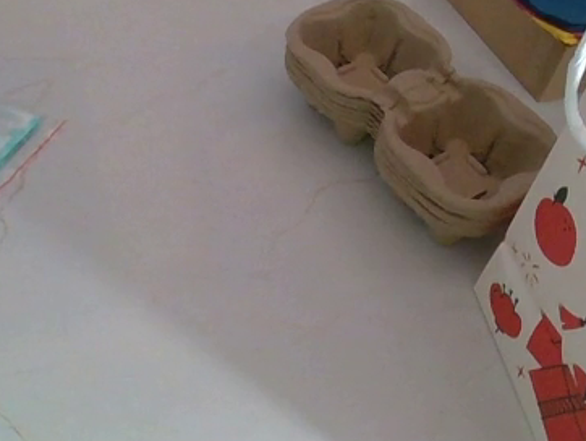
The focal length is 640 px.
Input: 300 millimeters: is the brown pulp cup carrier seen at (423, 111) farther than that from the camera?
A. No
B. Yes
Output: B
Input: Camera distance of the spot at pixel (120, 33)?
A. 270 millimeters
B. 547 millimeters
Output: B
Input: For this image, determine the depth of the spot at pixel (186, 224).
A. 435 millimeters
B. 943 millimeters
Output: A
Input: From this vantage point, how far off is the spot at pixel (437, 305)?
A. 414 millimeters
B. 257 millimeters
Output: A
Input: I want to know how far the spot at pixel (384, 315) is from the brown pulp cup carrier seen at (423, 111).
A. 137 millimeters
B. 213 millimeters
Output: A
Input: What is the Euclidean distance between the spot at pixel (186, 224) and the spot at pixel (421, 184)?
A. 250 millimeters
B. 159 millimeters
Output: B
